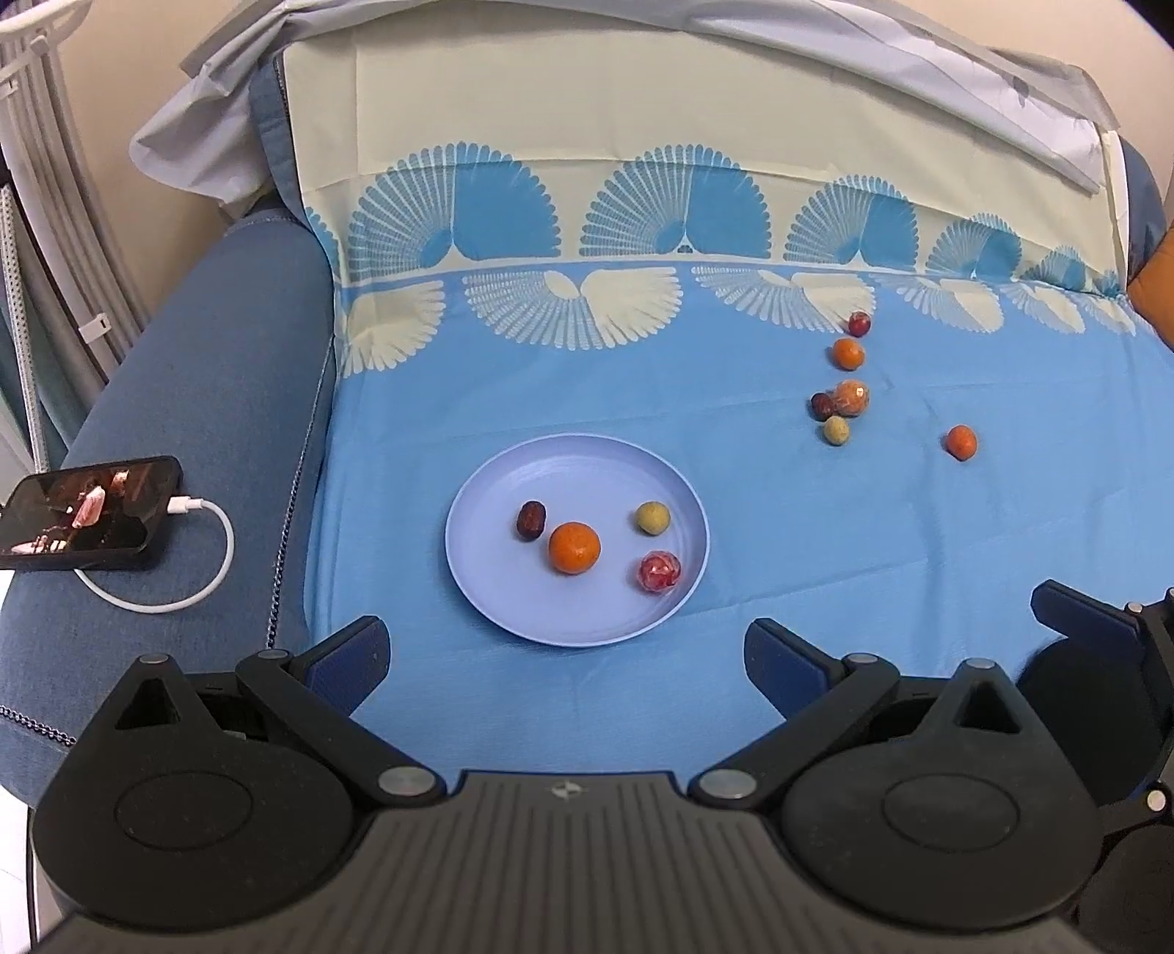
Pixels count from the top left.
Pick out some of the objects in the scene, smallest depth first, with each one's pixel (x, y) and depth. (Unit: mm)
1. blue sofa: [233, 379]; 373 mm
2. red round fruit: [658, 571]; 378 mm
3. orange fruit: [574, 547]; 389 mm
4. green round fruit: [653, 518]; 419 mm
5. dark brown date: [531, 517]; 419 mm
6. purple plate: [599, 481]; 459 mm
7. orange fruit: [960, 441]; 465 mm
8. green round fruit: [836, 430]; 483 mm
9. red round fruit: [822, 404]; 511 mm
10. orange fruit: [847, 354]; 553 mm
11. red round fruit: [858, 323]; 595 mm

